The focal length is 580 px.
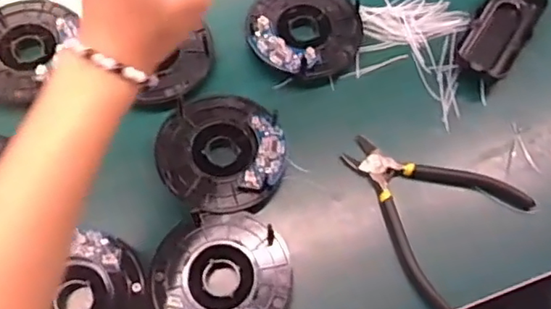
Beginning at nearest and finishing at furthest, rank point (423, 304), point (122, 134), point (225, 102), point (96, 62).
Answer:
point (96, 62)
point (423, 304)
point (225, 102)
point (122, 134)

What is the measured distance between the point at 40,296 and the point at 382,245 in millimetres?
258

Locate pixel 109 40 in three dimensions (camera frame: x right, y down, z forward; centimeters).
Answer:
(-8.4, -5.8, 29.2)

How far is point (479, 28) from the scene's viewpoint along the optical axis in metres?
0.527

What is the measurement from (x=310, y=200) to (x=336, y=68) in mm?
121

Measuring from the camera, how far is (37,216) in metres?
0.293

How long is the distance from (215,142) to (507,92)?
0.263 m

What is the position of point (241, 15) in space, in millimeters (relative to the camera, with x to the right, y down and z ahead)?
(-32, -130, 537)

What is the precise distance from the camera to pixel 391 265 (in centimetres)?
45.3

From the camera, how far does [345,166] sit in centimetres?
47.9

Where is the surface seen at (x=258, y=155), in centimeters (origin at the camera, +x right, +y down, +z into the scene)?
(-1.3, 0.1, 45.7)

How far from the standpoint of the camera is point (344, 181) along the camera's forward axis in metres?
0.475

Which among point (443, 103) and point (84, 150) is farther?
point (443, 103)

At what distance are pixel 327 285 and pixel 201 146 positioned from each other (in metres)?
0.148

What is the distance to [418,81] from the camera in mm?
517

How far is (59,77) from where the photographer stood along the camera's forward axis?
0.974 ft

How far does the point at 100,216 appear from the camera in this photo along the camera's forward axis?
55.6 cm

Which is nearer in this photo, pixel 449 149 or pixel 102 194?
pixel 449 149

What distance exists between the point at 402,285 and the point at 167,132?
0.727 feet

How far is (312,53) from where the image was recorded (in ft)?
1.607

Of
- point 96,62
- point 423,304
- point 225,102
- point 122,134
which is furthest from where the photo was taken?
point 122,134

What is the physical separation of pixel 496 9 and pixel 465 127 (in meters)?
0.132
